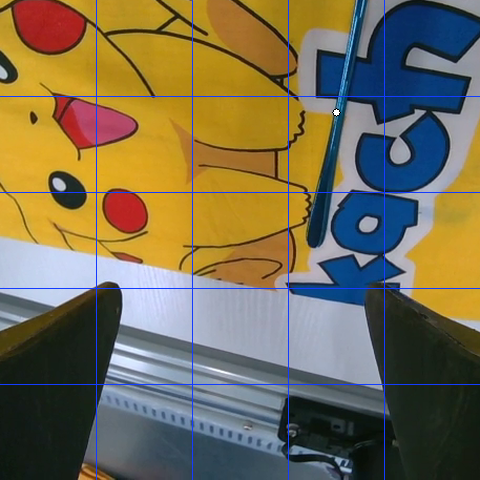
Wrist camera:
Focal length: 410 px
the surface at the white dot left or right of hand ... right
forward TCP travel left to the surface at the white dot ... 90 millimeters
